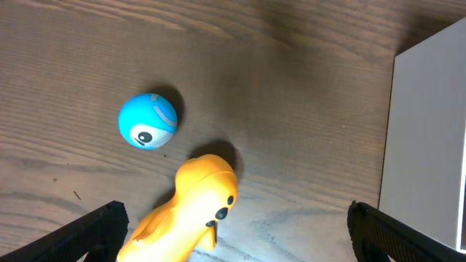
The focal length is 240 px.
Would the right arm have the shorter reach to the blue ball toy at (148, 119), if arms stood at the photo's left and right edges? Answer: No.
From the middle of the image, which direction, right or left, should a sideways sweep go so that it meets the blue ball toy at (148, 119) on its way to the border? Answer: Left.
